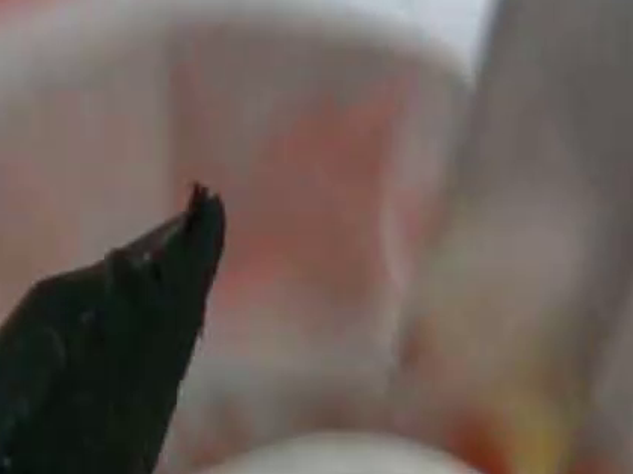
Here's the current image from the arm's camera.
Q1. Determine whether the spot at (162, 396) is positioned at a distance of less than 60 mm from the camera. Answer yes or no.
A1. No.

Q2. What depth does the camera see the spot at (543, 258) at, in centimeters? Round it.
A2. ~30 cm.

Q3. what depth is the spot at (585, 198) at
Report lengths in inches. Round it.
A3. ~11 in.

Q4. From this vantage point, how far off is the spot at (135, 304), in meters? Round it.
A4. ~0.10 m.

